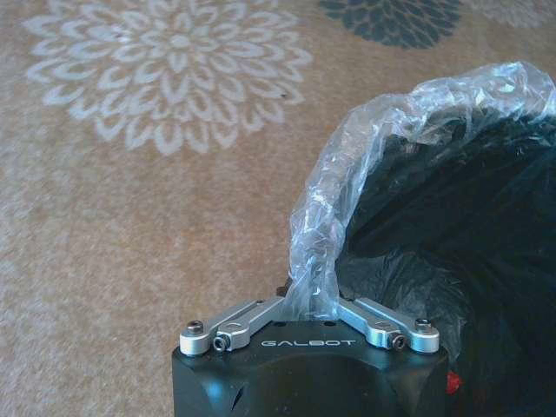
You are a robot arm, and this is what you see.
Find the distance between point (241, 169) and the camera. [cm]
roughly 51.1 centimeters
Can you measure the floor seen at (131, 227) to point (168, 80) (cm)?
roughly 25.2 centimeters
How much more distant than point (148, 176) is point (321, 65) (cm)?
roughly 14.7 centimeters
